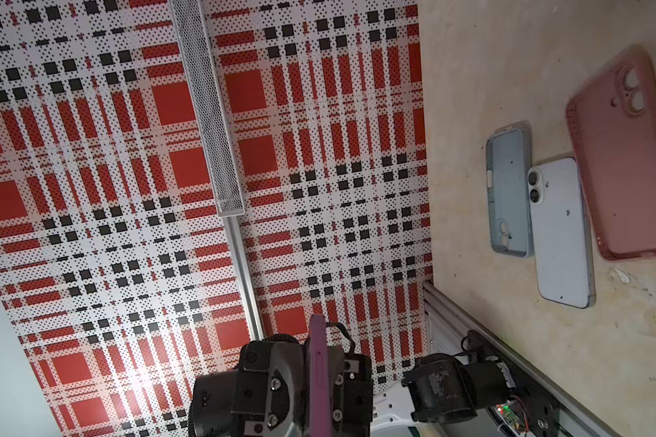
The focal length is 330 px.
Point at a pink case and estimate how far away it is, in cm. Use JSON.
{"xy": [636, 200], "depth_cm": 27.8}
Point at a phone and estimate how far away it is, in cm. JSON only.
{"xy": [557, 208], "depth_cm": 35.4}
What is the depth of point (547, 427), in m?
0.424
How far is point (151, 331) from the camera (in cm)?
76.3
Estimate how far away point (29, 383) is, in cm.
78.8
